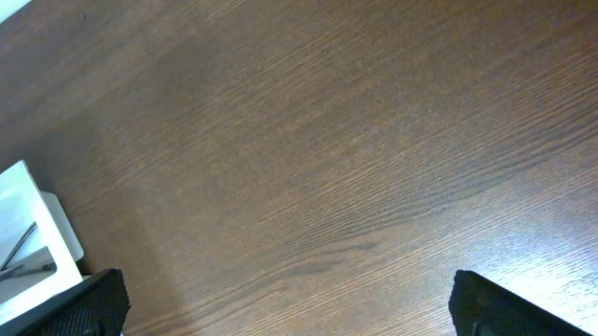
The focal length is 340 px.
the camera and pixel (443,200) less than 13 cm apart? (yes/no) No
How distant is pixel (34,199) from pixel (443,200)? 38.8 cm
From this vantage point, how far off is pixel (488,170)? 30.9 cm
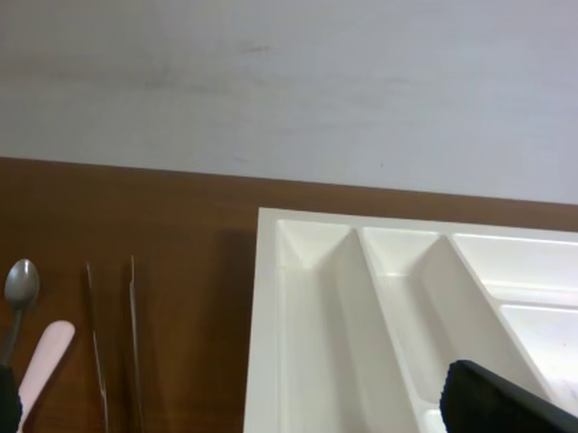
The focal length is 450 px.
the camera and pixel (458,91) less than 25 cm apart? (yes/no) No
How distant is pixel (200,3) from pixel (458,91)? 32.9 cm
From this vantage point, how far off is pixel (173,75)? 55.7 cm
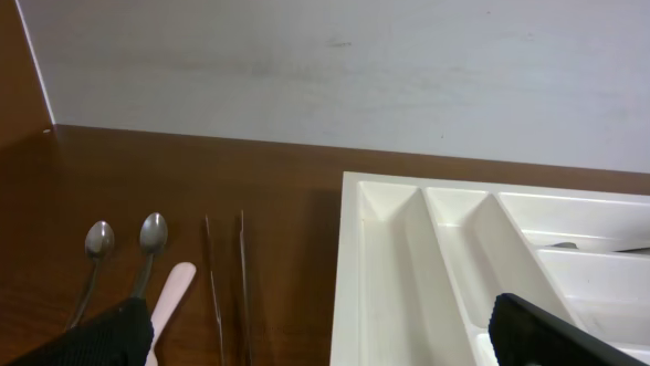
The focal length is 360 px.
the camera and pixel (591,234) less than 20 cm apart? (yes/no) No
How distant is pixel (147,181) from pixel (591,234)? 56.7 cm
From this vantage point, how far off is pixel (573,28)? 50.7 cm
